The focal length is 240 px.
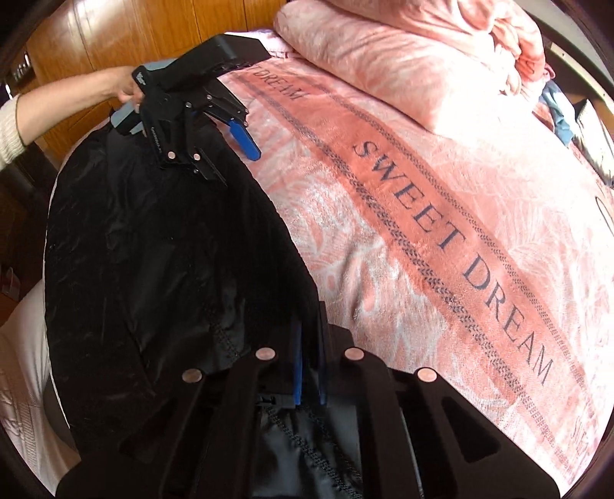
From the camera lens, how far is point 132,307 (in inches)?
7.10

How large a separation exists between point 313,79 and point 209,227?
0.41 metres

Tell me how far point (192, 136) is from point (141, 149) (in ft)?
0.62

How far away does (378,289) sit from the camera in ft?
0.67

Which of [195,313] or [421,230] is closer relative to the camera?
[195,313]

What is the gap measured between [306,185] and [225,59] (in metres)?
0.16

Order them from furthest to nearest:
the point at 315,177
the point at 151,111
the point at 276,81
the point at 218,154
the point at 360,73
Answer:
1. the point at 276,81
2. the point at 360,73
3. the point at 315,177
4. the point at 218,154
5. the point at 151,111

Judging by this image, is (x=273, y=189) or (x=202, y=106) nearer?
(x=202, y=106)

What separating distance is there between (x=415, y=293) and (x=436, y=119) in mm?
291

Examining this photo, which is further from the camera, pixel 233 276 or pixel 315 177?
pixel 315 177

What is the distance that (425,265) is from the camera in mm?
214

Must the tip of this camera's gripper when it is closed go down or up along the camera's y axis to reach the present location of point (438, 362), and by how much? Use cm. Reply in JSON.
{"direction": "down", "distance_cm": 6.3}

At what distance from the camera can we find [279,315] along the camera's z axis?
178 millimetres

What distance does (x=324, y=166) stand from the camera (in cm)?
27.2

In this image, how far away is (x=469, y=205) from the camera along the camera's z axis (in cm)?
25.2

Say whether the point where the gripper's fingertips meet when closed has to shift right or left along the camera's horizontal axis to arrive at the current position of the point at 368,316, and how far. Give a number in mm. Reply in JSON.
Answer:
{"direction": "right", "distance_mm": 52}

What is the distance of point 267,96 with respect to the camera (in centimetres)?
37.6

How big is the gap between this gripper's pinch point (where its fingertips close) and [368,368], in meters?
0.06

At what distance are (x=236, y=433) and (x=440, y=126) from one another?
0.43 meters

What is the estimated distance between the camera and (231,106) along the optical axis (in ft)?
0.74

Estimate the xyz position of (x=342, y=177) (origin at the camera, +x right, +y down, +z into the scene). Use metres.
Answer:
(0.040, -0.086, 0.263)

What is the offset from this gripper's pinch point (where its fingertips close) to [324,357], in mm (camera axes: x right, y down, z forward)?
(5, 4, -47)

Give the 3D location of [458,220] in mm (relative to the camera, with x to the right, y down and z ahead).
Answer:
(180, -38, 239)

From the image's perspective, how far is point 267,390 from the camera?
0.218 ft

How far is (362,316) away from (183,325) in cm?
15.5

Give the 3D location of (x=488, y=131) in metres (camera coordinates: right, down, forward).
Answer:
(0.373, -0.248, 0.330)

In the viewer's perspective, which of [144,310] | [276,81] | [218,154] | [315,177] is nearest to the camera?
[144,310]
